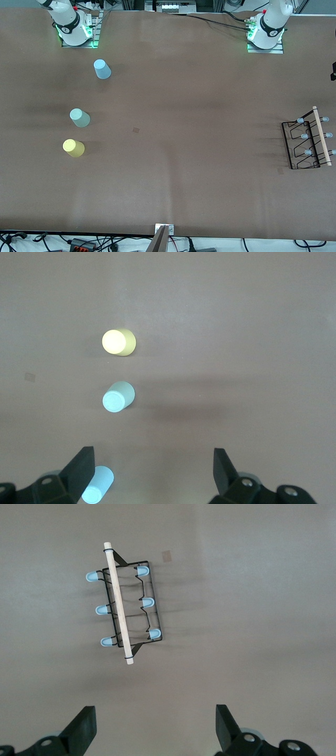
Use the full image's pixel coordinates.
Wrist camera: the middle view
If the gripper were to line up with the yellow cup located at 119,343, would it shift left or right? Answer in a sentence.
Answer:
To line up with the yellow cup located at 119,343, the gripper must shift left.
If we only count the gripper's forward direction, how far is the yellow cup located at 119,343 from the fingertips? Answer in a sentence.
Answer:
Looking down the gripper's axis, the fingertips are behind the yellow cup located at 119,343 by 0.333 m.
